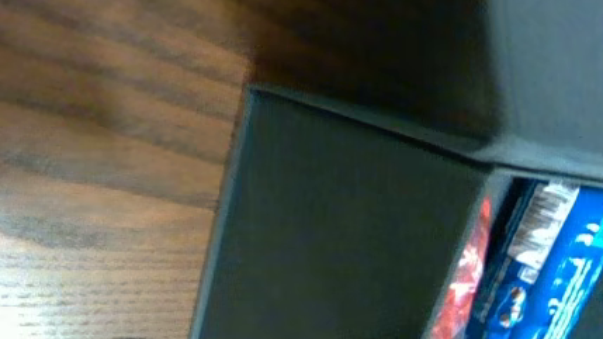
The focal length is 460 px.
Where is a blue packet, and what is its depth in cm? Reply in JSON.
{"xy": [602, 211], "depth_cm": 16.2}
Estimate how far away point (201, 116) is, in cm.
13.6
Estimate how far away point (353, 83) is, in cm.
15.8
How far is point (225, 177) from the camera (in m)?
0.15
